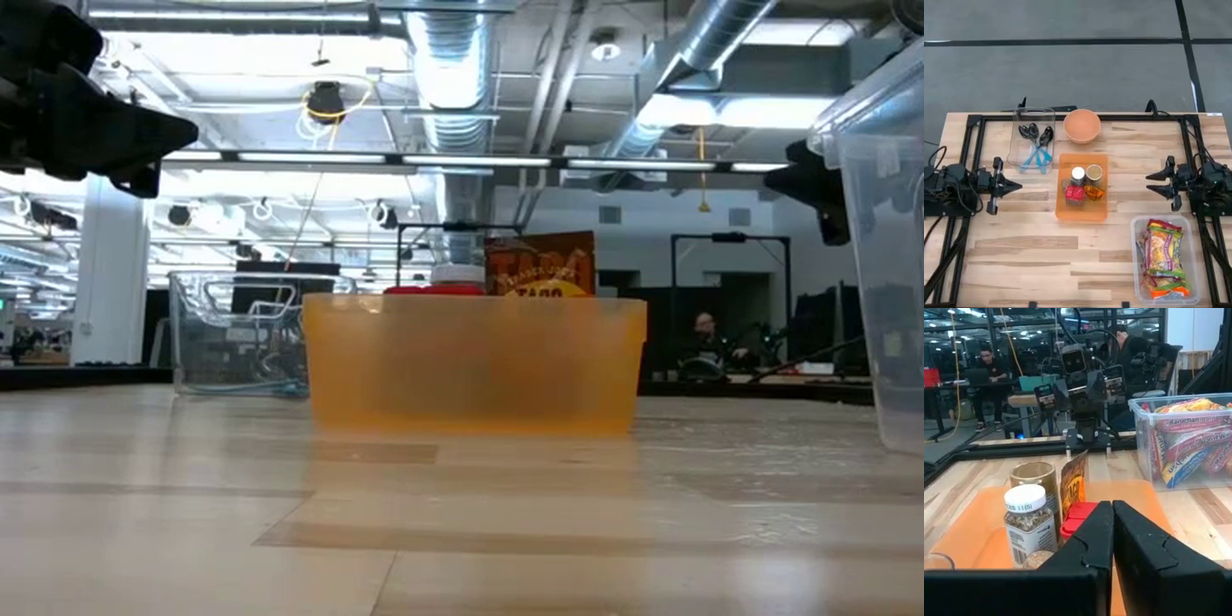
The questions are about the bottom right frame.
1. Left or right of the gripper: the white-capped spice jar @ (x=1027, y=521)?
left
2. Which way, up or down in the wrist camera picture, should the jaws move so they point straight at the white-capped spice jar @ (x=1027, y=521)?
down
3. The white-capped spice jar @ (x=1027, y=521) — how far ahead of the fingertips along the approach axis? Round it. Don't use digits.
six inches
